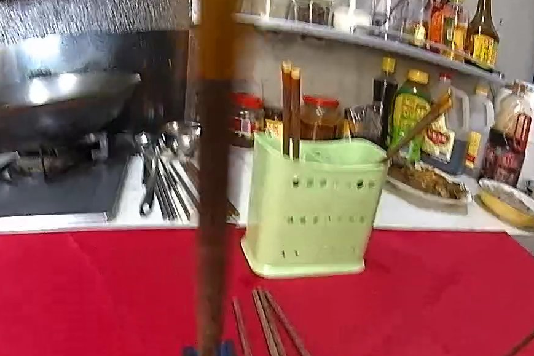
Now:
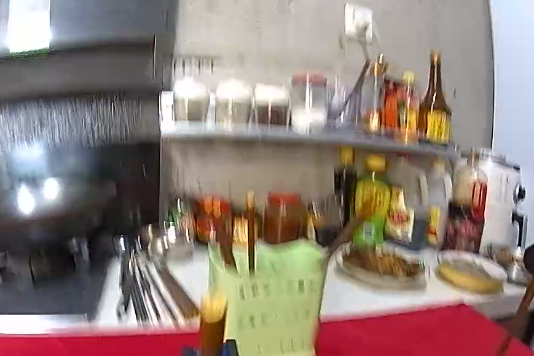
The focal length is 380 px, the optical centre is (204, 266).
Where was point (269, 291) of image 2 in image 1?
[324, 182]
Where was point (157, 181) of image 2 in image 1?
[184, 76]
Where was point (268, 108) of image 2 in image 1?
[309, 5]
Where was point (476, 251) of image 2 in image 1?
[515, 184]
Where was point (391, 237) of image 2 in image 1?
[429, 155]
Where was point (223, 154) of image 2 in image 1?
[257, 51]
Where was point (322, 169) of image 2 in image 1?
[361, 75]
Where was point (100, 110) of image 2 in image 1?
[123, 1]
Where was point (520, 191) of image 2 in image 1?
out of view
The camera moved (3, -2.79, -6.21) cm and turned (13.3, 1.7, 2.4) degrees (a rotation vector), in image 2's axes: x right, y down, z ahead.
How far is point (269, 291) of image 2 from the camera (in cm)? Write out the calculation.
In image 1: (324, 182)
Lens distortion: too large to triangulate
Depth by eye: about 42.7 cm
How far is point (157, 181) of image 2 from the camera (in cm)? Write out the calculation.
In image 1: (184, 76)
Lens distortion: too large to triangulate
Depth by eye: about 89.7 cm
